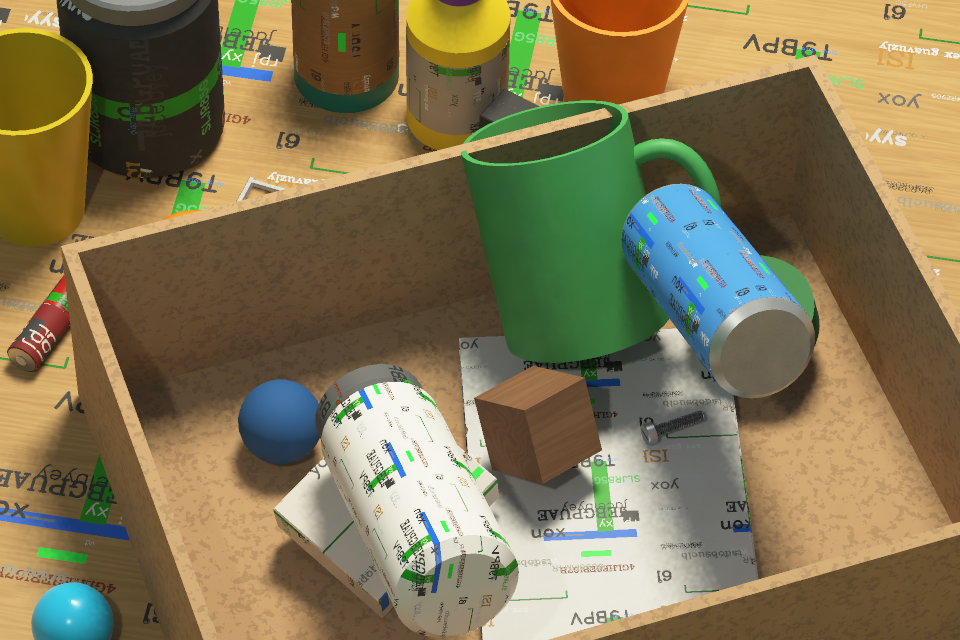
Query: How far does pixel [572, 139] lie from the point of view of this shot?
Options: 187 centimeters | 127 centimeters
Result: 187 centimeters
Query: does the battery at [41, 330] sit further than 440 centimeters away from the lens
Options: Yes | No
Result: No
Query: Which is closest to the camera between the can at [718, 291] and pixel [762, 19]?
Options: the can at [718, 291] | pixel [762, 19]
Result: the can at [718, 291]
